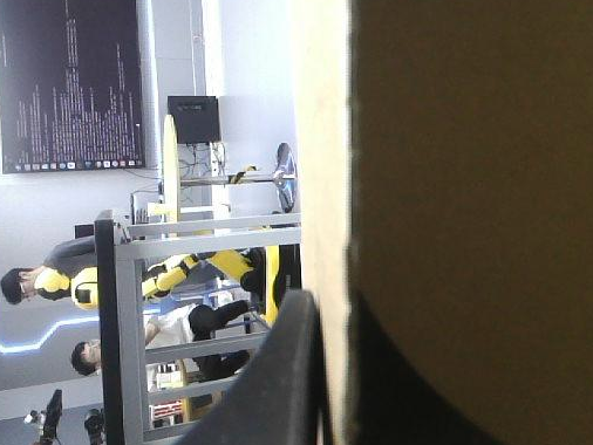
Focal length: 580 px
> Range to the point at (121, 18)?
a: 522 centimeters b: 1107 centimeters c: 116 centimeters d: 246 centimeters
a: 522 centimeters
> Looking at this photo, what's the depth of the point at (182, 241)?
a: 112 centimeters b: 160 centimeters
b: 160 centimeters
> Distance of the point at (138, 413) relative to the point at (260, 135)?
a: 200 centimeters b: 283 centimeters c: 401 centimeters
b: 283 centimeters
